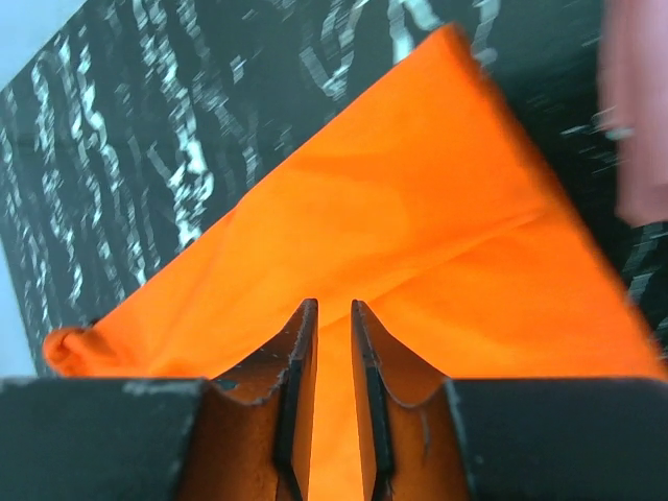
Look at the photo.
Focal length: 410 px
**Before grasping the orange cloth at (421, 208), does the gripper need to go left?
[A] No [B] Yes**
A

**Robot self-check: advance 200 millimetres in gripper direction; still short of the orange cloth?
[A] Yes [B] No**
B

